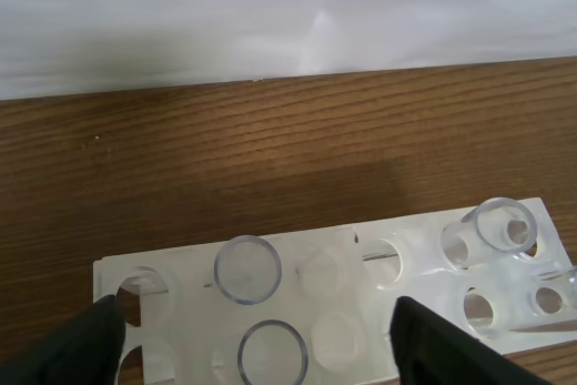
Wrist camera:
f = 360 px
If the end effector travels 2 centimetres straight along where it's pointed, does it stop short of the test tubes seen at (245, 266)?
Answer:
Yes.
